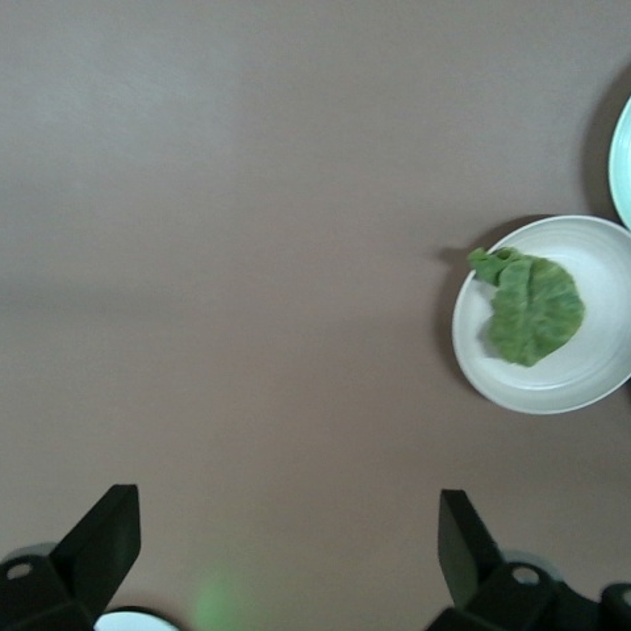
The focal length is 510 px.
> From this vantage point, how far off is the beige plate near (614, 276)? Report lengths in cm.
That's 48.7 cm.
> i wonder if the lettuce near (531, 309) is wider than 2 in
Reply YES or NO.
YES.
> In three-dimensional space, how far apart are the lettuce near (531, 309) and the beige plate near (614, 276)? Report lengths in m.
I'd say 0.086 m.
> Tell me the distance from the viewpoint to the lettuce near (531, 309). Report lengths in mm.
I'd estimate 489 mm.
